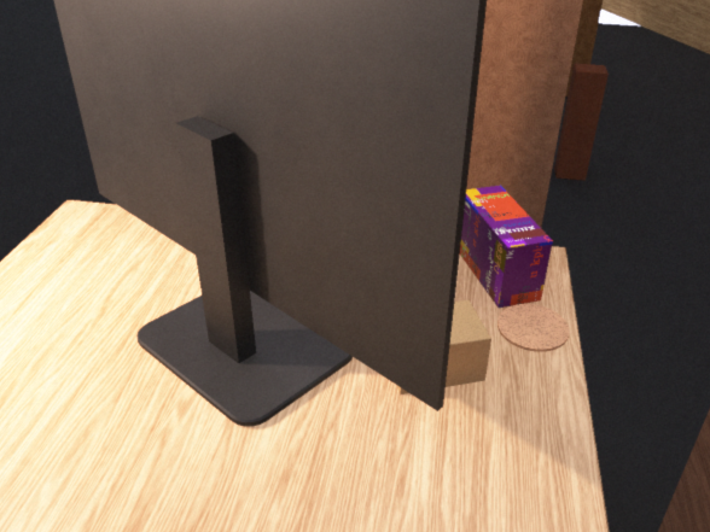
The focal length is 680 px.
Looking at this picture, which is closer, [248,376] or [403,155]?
[403,155]

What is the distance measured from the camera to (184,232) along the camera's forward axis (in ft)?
2.605

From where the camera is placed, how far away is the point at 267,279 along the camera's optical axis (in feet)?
2.319

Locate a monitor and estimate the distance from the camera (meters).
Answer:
(285, 161), 0.601 meters

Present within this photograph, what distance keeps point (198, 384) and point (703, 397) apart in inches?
59.81

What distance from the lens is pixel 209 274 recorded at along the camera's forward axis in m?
0.734

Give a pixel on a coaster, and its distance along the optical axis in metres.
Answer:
[533,327], 0.836 metres

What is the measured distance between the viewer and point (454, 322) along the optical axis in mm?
751

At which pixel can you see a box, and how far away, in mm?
[504, 247], 830 mm

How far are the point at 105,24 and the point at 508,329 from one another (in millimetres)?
565

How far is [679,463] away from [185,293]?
1291mm

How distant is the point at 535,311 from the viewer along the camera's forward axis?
862mm

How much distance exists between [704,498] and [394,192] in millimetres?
933

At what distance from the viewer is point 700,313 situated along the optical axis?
2.073 m

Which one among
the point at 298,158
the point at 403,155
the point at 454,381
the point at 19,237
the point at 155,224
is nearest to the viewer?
the point at 403,155

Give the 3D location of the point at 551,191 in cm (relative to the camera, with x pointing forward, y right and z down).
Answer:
(272.6, 79.4, -30.3)

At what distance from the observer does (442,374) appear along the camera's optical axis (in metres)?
0.573

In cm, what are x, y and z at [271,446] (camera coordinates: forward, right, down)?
(68.9, -8.4, 18.1)

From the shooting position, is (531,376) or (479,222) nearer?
(531,376)

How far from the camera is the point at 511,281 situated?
853mm
